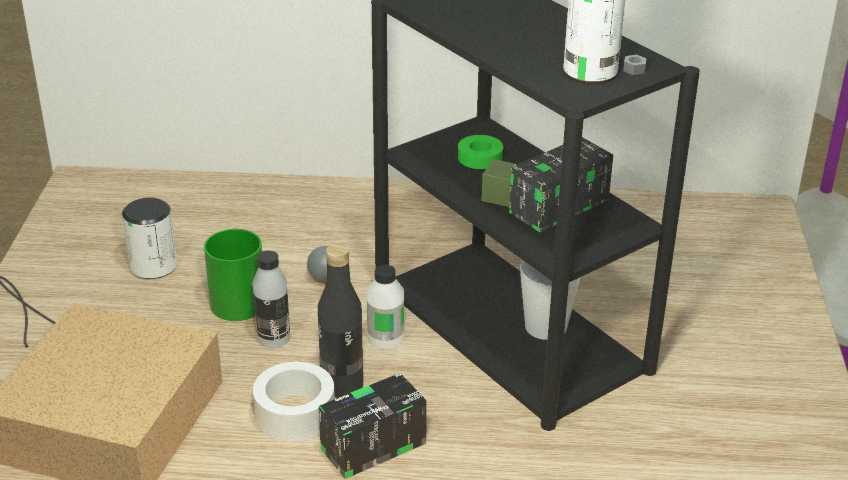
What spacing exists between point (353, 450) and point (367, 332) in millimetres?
301

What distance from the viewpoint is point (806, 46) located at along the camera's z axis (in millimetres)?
2083

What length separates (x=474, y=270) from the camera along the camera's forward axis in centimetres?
202.9

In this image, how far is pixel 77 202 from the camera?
2203mm

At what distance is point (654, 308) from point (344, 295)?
16.87 inches

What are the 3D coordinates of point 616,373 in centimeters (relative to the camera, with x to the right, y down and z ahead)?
(27.3, 18.9, 182.6)

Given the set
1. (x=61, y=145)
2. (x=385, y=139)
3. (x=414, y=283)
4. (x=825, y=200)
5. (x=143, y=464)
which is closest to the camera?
(x=143, y=464)

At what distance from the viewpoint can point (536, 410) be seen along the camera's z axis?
1.763m

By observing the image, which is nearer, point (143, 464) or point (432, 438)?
point (143, 464)

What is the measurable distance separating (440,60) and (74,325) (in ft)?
2.464

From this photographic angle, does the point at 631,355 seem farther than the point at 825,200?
No

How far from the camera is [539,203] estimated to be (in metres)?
1.677

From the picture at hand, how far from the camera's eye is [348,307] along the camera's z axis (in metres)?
1.716

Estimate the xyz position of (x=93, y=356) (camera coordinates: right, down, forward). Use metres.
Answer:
(-0.443, 0.156, 1.724)

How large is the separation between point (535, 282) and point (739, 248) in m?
0.458

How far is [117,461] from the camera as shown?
1606 mm

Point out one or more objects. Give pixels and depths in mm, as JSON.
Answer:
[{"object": "bottle", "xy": [385, 309], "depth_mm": 1844}, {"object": "box", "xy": [544, 184], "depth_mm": 1659}]

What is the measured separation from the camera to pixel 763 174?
222.2cm
